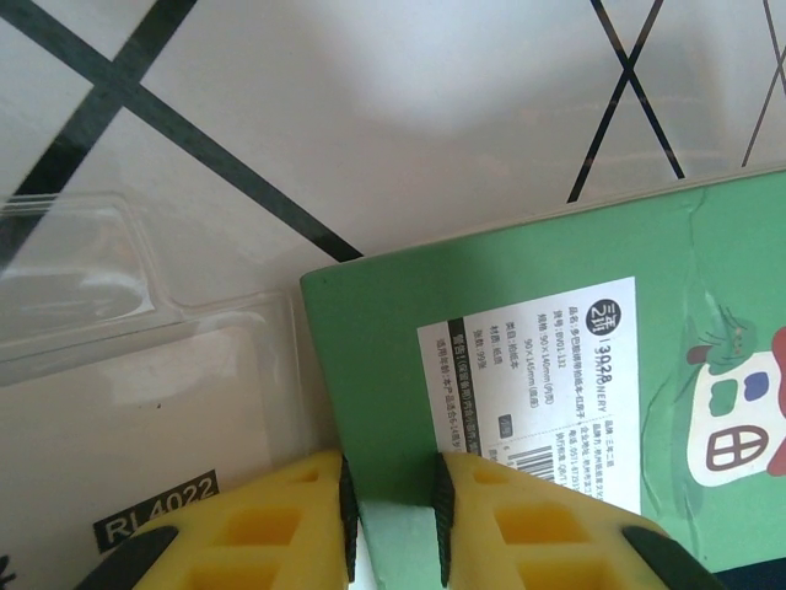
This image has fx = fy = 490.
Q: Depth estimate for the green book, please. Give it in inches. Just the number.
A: 3.4
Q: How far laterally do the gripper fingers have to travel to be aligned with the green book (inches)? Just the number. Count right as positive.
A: +1.4
